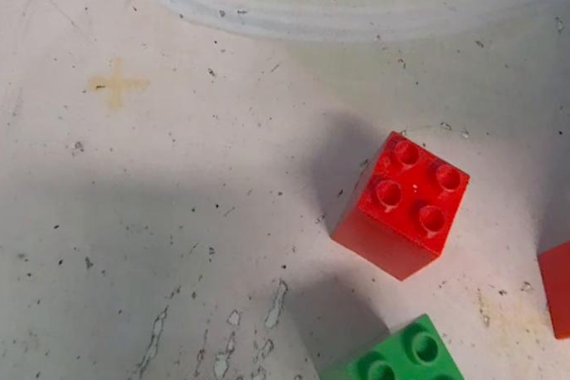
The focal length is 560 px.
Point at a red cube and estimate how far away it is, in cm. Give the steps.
Pixel: (392, 229)
Opposite edges: (359, 182), (447, 235)
Size in pixels = sqrt((447 - 359)^2 + (235 - 182)^2) = 103 px
Actual size ≈ 3.3 cm
Distance = focal length * actual size / size in pixels = 560 * 3.3 / 103 = 17.9 cm
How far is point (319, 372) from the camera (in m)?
0.204
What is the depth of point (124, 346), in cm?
19.8
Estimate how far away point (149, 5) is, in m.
0.254
